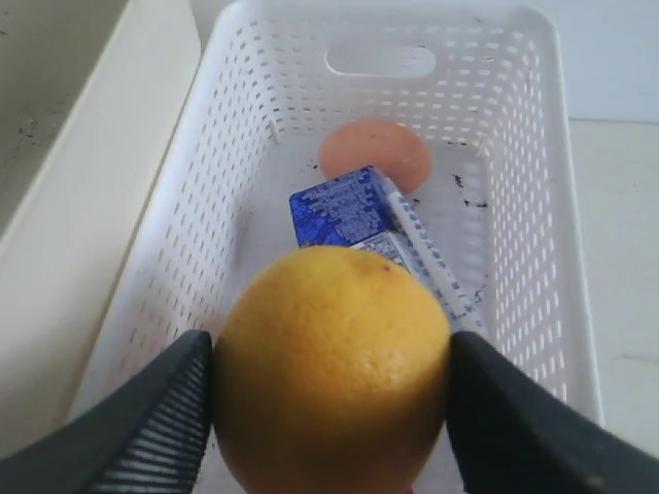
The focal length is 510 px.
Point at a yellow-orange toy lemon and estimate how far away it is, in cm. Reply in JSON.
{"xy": [330, 341], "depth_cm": 9.4}
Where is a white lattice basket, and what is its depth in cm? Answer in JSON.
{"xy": [515, 206], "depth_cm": 22.2}
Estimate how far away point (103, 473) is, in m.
0.064
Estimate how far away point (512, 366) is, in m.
0.098
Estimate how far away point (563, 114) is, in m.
0.186
